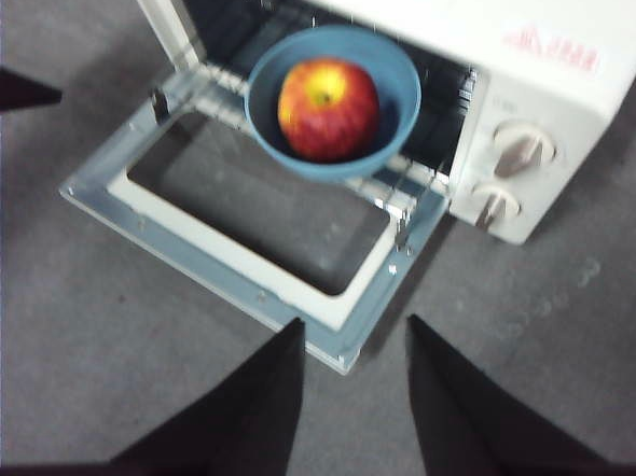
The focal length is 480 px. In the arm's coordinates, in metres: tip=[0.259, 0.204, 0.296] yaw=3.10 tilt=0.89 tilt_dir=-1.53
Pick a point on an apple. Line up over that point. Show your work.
Apple: pixel (329, 109)
Going straight down, the gripper lands at: (387, 436)
Error right in the image: about -0.029 m
Error up in the image: about 0.187 m
Image right, in the arm's axes = (cos(yaw), sin(yaw)) = (cos(3.10), sin(3.10)) = (-0.999, 0.042)
Image up, in the arm's axes = (-sin(yaw), cos(yaw)) = (-0.042, -0.999)
Move = error right * image right + error up * image up = -0.029 * (-0.999, 0.042) + 0.187 * (-0.042, -0.999) = (0.021, -0.188) m
Goal = tip + move = (0.259, 0.204) + (0.021, -0.188) = (0.280, 0.016) m
Length of the move = sqrt(0.021^2 + (-0.188)^2) = 0.189 m
Lined up before moving (within 0.02 m)? 0.189 >= 0.02, so no
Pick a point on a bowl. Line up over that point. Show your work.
Bowl: pixel (401, 83)
Going straight down, the gripper lands at: (387, 436)
Error right in the image: about 0.020 m
Error up in the image: about 0.211 m
Image right, in the arm's axes = (cos(yaw), sin(yaw)) = (cos(3.10), sin(3.10)) = (-0.999, 0.042)
Image up, in the arm's axes = (-sin(yaw), cos(yaw)) = (-0.042, -0.999)
Move = error right * image right + error up * image up = 0.020 * (-0.999, 0.042) + 0.211 * (-0.042, -0.999) = (-0.029, -0.210) m
Goal = tip + move = (0.259, 0.204) + (-0.029, -0.210) = (0.230, -0.006) m
Length of the move = sqrt((-0.029)^2 + (-0.210)^2) = 0.212 m
Lined up before moving (within 0.02 m)? 0.212 >= 0.02, so no
